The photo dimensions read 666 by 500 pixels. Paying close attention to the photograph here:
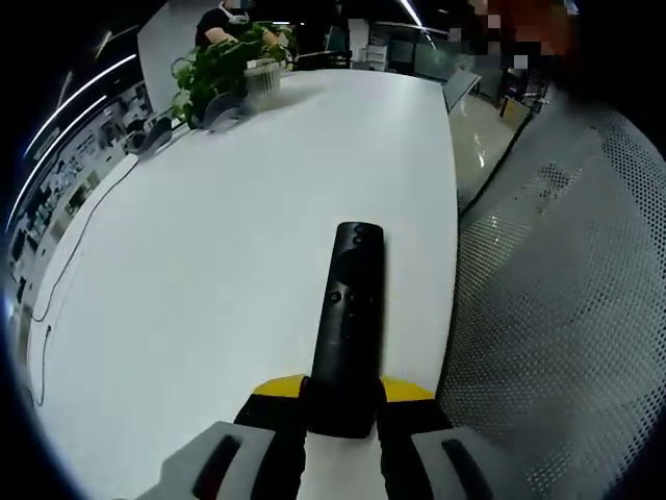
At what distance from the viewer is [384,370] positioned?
0.124 meters

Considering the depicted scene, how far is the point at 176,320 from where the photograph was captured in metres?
0.141

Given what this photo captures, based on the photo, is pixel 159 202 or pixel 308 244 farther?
pixel 159 202

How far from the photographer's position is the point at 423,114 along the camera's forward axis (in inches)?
15.10

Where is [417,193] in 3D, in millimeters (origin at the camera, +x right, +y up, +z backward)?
(79, 76, -214)

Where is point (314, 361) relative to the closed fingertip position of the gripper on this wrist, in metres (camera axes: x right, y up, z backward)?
(-0.013, -0.001, 0.014)

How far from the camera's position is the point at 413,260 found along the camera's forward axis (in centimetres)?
16.8

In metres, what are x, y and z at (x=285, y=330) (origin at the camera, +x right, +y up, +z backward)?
(-0.039, -0.044, -0.140)

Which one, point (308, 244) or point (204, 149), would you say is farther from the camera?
point (204, 149)

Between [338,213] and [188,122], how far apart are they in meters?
0.549

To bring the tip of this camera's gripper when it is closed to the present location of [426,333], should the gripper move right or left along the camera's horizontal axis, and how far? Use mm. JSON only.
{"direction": "right", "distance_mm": 58}

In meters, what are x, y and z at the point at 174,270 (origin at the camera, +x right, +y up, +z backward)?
(-0.164, -0.005, -0.167)

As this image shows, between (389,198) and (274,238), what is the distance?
118 millimetres

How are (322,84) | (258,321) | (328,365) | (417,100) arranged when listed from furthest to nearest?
(322,84)
(417,100)
(258,321)
(328,365)

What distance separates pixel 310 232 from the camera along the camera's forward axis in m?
0.186

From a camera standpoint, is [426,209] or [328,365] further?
[426,209]

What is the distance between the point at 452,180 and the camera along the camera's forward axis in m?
0.229

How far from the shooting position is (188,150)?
32.5 centimetres

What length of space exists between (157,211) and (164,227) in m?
0.054

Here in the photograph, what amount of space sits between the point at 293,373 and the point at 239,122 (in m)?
0.509

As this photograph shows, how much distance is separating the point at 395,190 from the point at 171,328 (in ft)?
0.827

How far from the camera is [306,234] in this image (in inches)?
7.30

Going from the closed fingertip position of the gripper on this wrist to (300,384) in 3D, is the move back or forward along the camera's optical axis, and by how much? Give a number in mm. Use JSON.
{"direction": "back", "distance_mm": 34}

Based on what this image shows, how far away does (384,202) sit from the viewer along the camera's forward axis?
0.678ft

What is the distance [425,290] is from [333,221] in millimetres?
98

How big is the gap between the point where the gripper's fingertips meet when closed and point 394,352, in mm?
36

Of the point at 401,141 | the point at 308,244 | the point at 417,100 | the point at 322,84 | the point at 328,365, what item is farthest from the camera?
the point at 322,84
